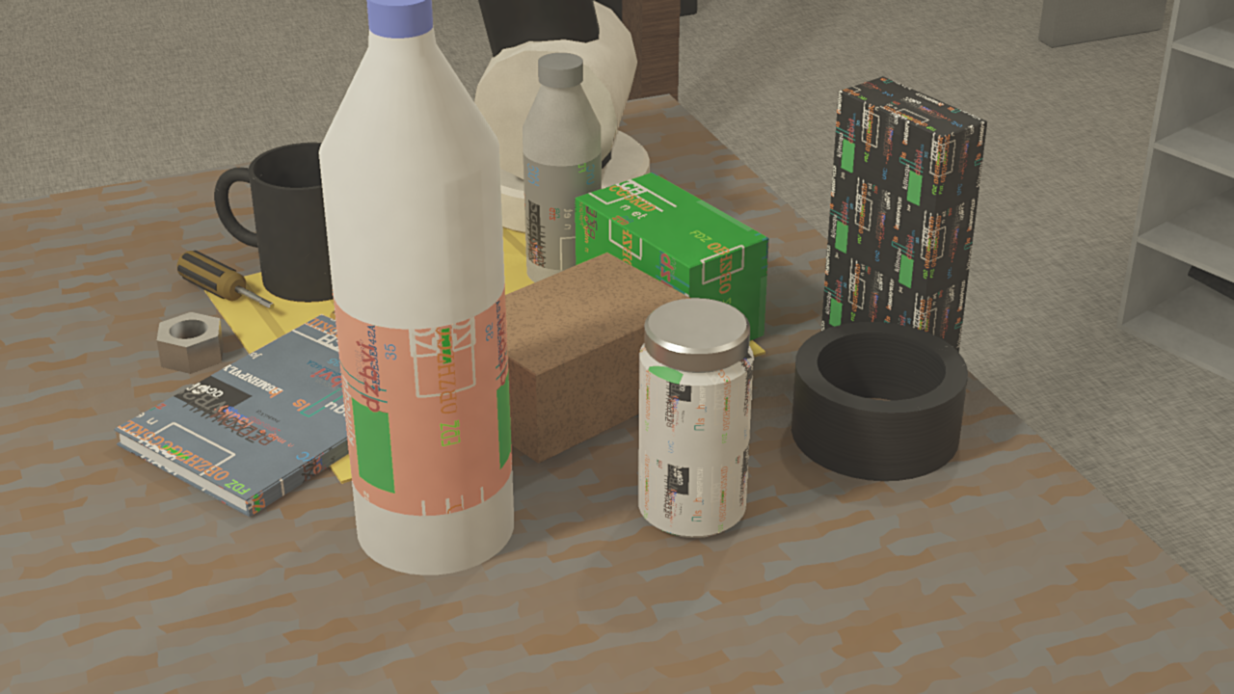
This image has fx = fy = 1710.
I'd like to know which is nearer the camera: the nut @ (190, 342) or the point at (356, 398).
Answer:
the point at (356, 398)
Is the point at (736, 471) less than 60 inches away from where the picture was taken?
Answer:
yes
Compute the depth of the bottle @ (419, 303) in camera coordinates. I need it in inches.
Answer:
32.9 inches
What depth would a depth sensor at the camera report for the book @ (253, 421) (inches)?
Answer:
40.4 inches
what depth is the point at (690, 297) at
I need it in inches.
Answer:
42.3 inches
